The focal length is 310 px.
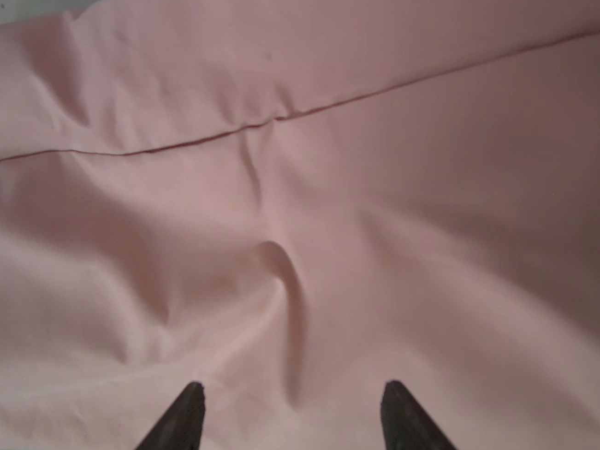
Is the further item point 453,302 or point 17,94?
point 17,94

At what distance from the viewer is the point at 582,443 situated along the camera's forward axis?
0.133 metres

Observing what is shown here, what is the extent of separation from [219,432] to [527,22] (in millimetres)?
251

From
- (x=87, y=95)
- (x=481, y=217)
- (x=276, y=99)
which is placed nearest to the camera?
(x=481, y=217)

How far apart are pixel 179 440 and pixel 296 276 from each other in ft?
0.339

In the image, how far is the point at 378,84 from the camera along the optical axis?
0.155 meters

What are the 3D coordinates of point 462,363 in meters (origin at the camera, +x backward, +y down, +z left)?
(-0.151, 0.062, -0.078)

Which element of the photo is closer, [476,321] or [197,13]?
[476,321]

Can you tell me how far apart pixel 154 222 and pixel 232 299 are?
6.6cm

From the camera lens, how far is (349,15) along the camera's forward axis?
157 millimetres

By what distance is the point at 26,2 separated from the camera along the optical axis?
307 millimetres

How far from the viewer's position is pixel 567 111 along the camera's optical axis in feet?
0.412

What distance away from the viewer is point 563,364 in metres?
0.133

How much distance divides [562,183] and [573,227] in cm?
1.8

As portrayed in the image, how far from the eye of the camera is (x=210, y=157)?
6.98 inches

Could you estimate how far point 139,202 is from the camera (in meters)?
0.189

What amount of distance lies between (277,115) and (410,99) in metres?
0.069

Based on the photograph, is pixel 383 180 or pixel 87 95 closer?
pixel 383 180

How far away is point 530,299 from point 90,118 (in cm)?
25.3

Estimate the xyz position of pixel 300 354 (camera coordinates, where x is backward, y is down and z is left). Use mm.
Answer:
(-170, 66, 0)

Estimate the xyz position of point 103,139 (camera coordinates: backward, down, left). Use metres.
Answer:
(-0.191, -0.050, 0.123)

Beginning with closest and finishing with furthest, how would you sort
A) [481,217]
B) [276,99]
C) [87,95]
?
[481,217]
[276,99]
[87,95]

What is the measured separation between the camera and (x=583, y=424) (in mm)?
132
